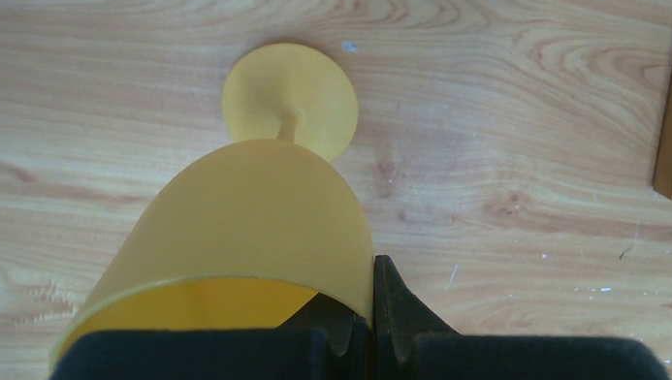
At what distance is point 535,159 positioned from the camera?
263 mm

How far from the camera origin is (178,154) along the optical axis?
250 millimetres

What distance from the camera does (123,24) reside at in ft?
0.727

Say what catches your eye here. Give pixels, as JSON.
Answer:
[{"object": "yellow wine glass", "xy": [245, 221]}]

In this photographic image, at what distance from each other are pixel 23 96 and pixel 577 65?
30.8 centimetres

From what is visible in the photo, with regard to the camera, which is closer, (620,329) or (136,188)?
(136,188)

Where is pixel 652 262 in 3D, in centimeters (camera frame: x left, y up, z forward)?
(-24.7, -5.6, 30.3)

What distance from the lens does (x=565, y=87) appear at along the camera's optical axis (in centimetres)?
24.5

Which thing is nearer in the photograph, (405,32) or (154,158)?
(405,32)

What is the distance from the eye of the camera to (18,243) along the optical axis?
26.8 centimetres

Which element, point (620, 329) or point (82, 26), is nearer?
point (82, 26)

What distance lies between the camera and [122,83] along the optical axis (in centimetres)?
23.3

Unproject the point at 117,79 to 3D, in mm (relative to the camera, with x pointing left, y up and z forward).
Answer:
(114, 58, 232)

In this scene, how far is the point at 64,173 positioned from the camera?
25.1cm

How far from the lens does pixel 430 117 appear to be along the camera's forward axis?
24.8cm

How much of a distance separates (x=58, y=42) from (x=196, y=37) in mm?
67

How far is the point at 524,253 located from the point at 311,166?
22.6 centimetres

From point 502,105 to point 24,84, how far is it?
262mm
